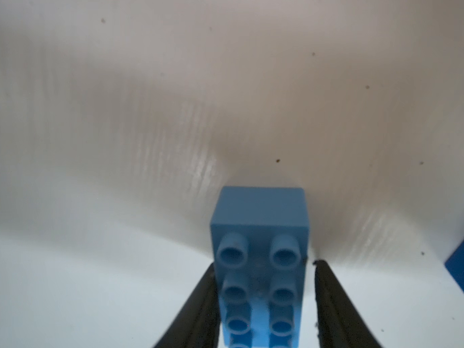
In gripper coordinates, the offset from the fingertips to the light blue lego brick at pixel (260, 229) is 0.00 meters to the left, 0.04 meters up and 0.01 meters back.
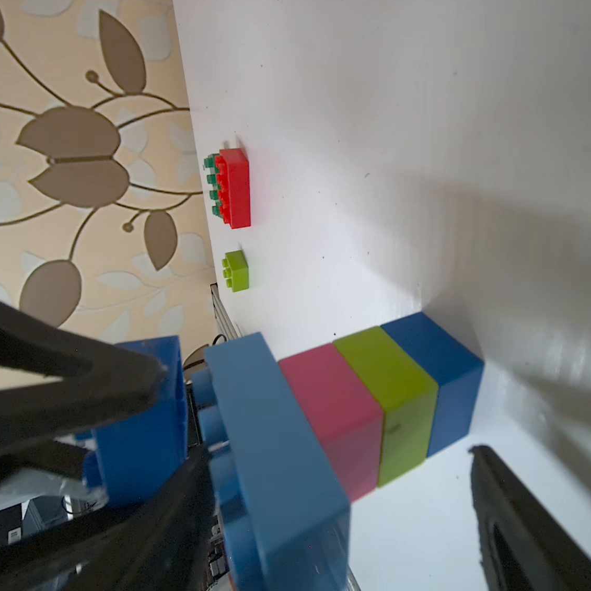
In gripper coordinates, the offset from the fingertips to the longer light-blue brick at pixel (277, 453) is 0.01 meters to the left, 0.02 meters up and 0.01 meters back.
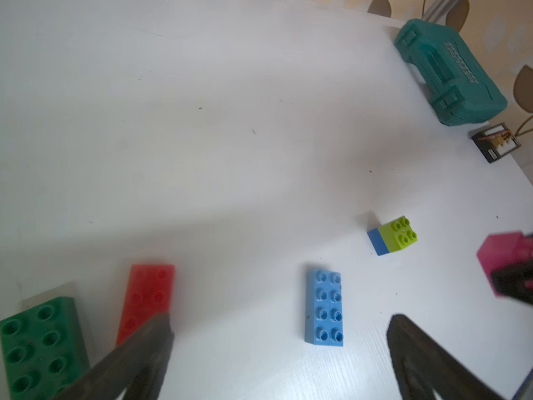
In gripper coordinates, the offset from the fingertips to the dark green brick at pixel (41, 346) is 0.15 meters to the left, 0.06 meters down and 0.03 meters forward.
